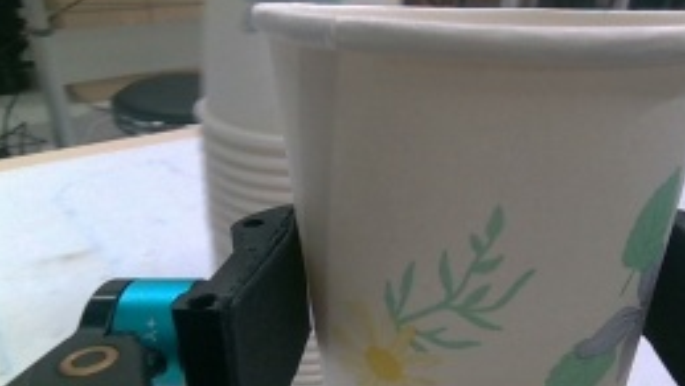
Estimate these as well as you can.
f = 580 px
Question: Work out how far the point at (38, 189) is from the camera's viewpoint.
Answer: Close to 37.3 cm.

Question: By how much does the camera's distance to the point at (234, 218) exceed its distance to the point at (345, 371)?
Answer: Looks like 10.8 cm.

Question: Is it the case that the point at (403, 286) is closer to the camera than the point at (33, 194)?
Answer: Yes.

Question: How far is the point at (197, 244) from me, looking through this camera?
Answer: Looks like 31.8 cm.

